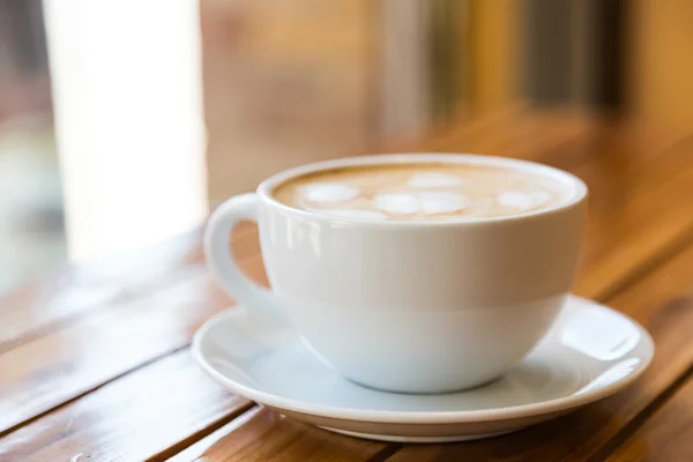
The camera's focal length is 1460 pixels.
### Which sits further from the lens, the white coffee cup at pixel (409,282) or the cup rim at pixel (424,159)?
cup rim

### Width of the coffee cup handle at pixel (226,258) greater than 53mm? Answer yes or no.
No.

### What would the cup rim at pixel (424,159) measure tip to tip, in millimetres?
114

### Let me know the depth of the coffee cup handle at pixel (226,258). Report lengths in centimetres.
50.9

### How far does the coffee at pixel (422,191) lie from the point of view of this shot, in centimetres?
49.4

